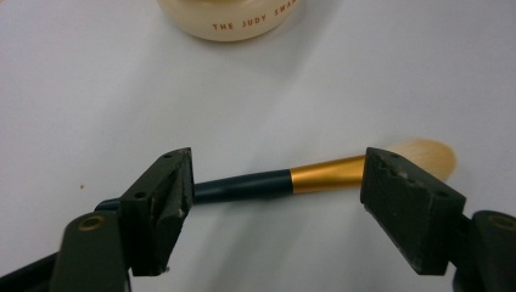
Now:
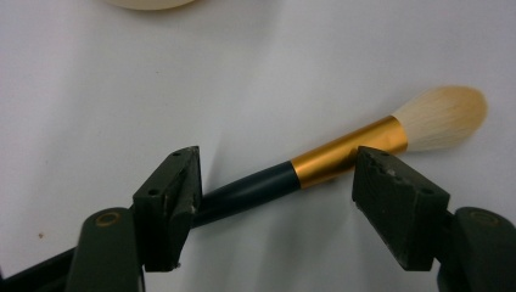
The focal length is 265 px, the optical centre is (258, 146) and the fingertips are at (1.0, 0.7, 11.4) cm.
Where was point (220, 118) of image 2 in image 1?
[241, 130]
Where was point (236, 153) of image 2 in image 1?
[249, 158]
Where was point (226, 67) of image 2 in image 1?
[256, 91]
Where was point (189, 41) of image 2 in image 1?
[232, 67]
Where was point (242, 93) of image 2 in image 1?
[263, 113]
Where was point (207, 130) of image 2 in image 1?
[228, 138]
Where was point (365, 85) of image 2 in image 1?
[363, 125]
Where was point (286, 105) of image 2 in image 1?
[296, 128]
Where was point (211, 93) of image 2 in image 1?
[238, 109]
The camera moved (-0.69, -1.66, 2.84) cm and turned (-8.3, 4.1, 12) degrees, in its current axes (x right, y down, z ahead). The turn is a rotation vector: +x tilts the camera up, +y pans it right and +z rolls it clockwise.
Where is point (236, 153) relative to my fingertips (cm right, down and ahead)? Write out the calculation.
Same point in image 1: (249, 158)
Lens distortion: small
Corrected for the turn = (249, 158) rotated by (8.3, -4.1, -12) degrees = (229, 123)
Parallax in y = 123 - 153 = -30 px
Pixels from centre = 123 - 146 = -23 px
Depth = (focal length * move down - pixels from centre * move ahead) / parallax = (265 * (-1.66) - (-23) * 2.84) / (-30) = (-439.9 - (-65.32)) / (-30) = -374.58 / (-30) = 12.5 cm
Right of the camera = (x - centre x) * depth / focal length = (236 - 258) * 12.5 / 265 = -1.0 cm
Down from the camera = (y - centre y) * depth / focal length = (153 - 146) * 12.5 / 265 = 0.3 cm
From the fingertips = (right, down, depth) - fingertips = (-1.0, 0.3, 12.5) - (1.0, 0.7, 11.4) = (-2.0, -0.4, 1.1) cm
Would closing now pinch that exact spot? maybe
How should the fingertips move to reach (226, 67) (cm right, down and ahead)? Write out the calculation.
Same point in image 1: (256, 91)
Lens distortion: small
Corrected for the turn = (256, 91) rotated by (8.3, -4.1, -12) degrees = (221, 53)
Parallax in y = 53 - 67 = -14 px
Pixels from centre = 53 - 146 = -93 px
Depth = (focal length * move down - pixels from centre * move ahead) / parallax = (265 * (-1.66) - (-93) * 2.84) / (-14) = (-439.9 - (-264.12)) / (-14) = -175.78 / (-14) = 12.6 cm
Right of the camera = (x - centre x) * depth / focal length = (226 - 258) * 12.6 / 265 = -1.5 cm
Down from the camera = (y - centre y) * depth / focal length = (67 - 146) * 12.6 / 265 = -3.8 cm
From the fingertips = (right, down, depth) - fingertips = (-1.5, -3.8, 12.6) - (1.0, 0.7, 11.4) = (-2.5, -4.5, 1.2) cm
Would closing now pinch that exact spot? no
